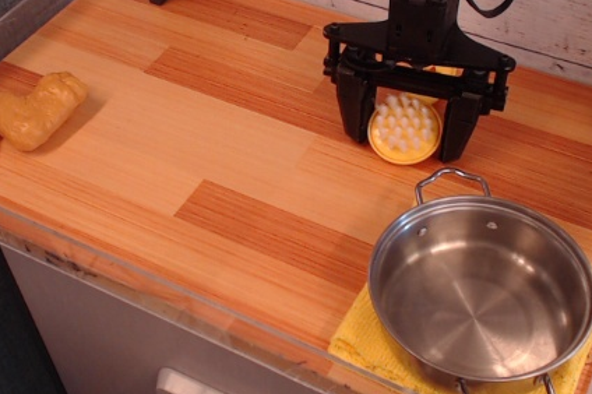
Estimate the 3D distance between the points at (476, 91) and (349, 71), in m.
0.068
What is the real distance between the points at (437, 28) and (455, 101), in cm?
4.2
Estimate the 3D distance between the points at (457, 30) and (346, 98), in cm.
7.0
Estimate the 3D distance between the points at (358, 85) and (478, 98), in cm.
6.5
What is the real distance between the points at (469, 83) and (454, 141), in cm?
3.5
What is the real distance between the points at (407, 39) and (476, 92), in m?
0.046
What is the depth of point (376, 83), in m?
0.466
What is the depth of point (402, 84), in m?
0.460
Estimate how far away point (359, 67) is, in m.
0.461
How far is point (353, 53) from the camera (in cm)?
45.9
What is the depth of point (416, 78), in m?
0.455
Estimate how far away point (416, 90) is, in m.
0.459
